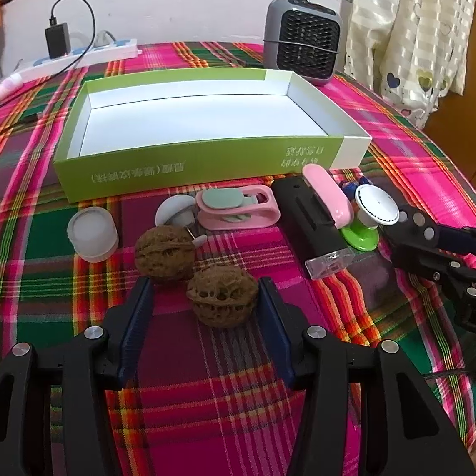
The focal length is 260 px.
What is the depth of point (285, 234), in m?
0.152
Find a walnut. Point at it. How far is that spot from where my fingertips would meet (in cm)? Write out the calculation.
Where the fingertips would meet: pixel (203, 284), depth ≈ 13.1 cm
Walnut: pixel (163, 251), depth ≈ 11.8 cm
Ahead = object depth − fingertip depth = 11.8 − 13.1 = -1.3 cm
Right of the fingertips ≈ -1.9 cm
Down from the fingertips ≈ -1.9 cm
Straight-line distance = √(ahead² + right² + down²) = √((-1.3)² + (-1.9)² + (-1.9)²) = 3.0 cm
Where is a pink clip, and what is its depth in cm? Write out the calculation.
Location: (265, 213)
Edges: (199, 212), (277, 204)
Apparent size = √((277 − 199)² + (212 − 204)²) = 78 px
Real size ≈ 4.5 cm
Distance from the camera = focal length × real size / apparent size = 260 × 4.5 / 78 = 15.0 cm
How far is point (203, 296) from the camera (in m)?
0.105
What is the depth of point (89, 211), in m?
0.134
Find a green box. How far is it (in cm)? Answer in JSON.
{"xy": [147, 130], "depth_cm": 21.6}
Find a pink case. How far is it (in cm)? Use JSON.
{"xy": [316, 176], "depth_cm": 15.6}
